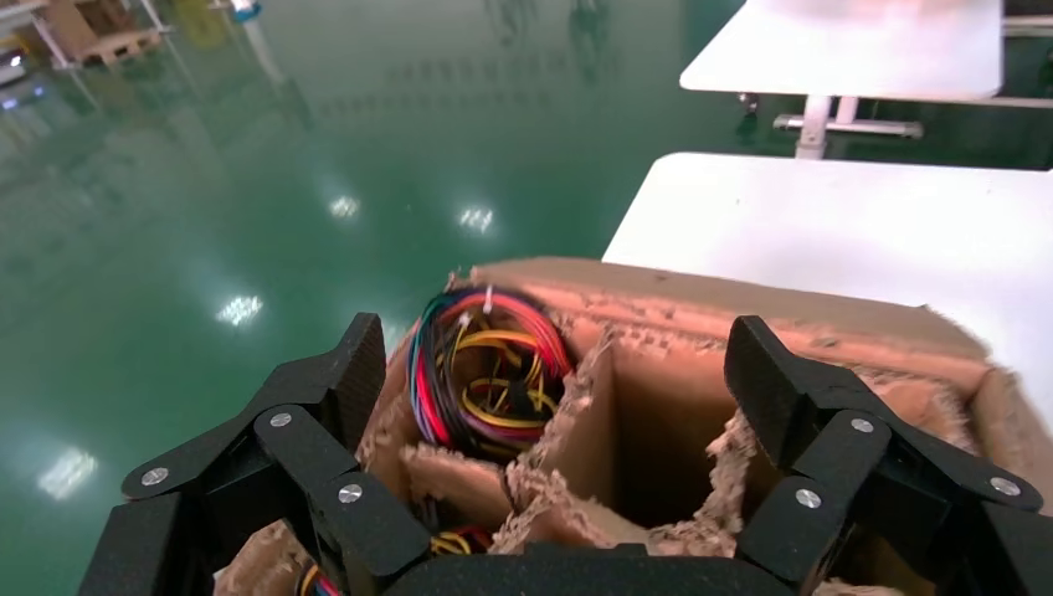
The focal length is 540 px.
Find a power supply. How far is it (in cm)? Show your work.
Position in the image: (484, 373)
Opposite edges: (450, 449), (518, 292)
Apparent size = √((518 - 450)² + (449 - 292)²) = 171 px
Real size ≈ 9.4 cm
Depth = focal length · real size / apparent size = 540 · 9.4 / 171 = 29.7 cm
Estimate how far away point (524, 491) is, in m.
0.228
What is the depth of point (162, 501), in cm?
8.5
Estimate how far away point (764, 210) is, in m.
0.759
